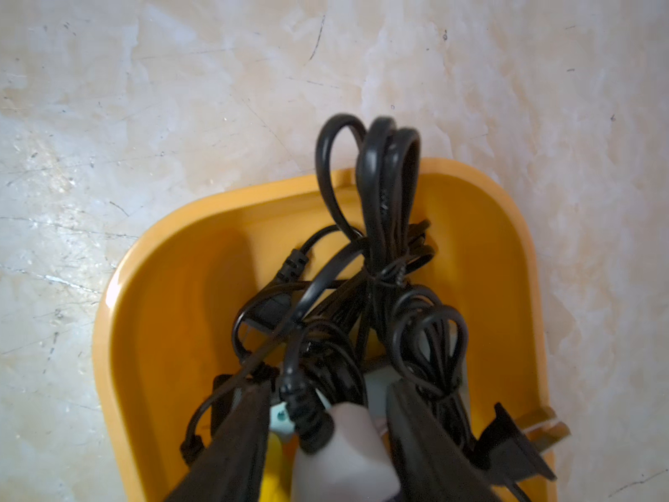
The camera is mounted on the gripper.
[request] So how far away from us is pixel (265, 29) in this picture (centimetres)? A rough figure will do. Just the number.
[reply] 15
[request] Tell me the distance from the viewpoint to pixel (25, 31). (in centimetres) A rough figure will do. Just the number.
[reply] 13
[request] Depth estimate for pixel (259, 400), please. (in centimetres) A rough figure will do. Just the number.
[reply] 8
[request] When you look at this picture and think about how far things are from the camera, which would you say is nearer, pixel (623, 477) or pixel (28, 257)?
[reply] pixel (28, 257)
